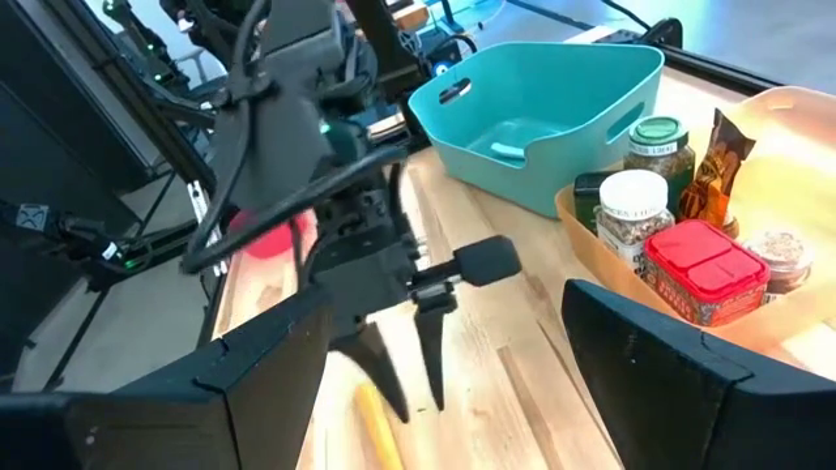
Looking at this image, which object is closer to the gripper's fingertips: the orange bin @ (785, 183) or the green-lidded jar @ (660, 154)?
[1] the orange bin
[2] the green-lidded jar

2

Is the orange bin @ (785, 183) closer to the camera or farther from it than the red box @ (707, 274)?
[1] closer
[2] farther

2

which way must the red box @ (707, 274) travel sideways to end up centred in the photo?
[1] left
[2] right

1

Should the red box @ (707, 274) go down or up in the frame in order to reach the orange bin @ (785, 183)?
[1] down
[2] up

2

